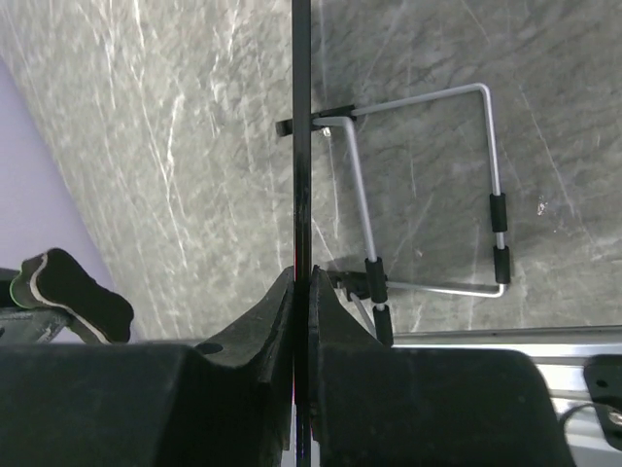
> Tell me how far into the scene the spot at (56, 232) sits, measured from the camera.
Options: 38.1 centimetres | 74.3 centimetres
74.3 centimetres
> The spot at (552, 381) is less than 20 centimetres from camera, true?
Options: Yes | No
No
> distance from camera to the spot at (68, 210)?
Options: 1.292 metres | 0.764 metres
0.764 metres
